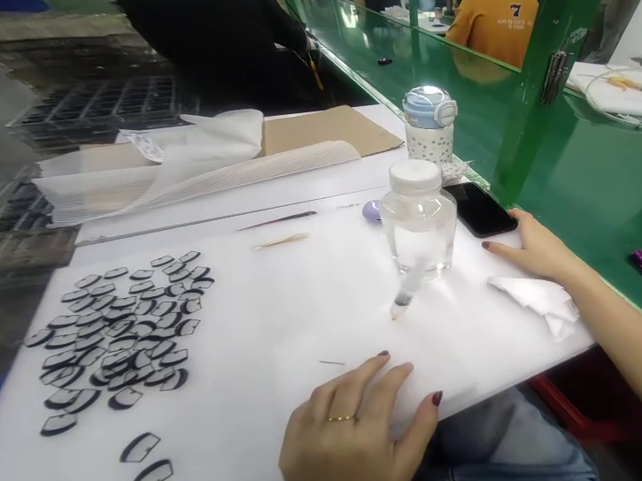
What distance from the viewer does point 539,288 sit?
0.819 ft

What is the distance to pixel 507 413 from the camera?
0.932 ft

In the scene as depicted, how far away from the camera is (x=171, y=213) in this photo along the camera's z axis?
568 millimetres

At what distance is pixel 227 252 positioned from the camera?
1.509 feet

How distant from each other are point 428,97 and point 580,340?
1.507 feet

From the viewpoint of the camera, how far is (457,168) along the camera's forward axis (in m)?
0.420

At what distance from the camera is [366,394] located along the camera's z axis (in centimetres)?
19.2

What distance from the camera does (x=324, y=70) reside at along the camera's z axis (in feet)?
4.450

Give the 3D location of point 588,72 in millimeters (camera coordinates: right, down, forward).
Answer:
(824, -758, 724)

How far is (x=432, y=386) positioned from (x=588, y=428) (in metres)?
0.837

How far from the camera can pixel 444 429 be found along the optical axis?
13.02 inches

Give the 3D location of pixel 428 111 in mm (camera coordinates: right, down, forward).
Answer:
(138, -234, 380)

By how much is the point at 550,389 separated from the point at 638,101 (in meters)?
1.142

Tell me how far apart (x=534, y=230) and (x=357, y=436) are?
0.312m

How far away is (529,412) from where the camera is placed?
0.934 feet

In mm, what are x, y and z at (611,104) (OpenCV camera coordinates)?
(770, -534, 586)

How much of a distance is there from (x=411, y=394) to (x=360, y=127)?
0.698 meters
